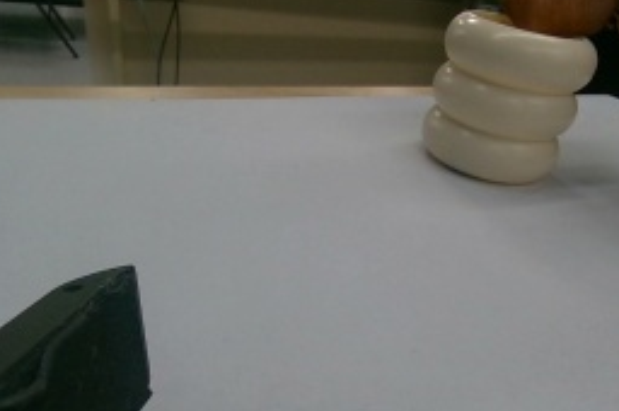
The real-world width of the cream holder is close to 0.100 metres.
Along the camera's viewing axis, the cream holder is 0.334 metres out.
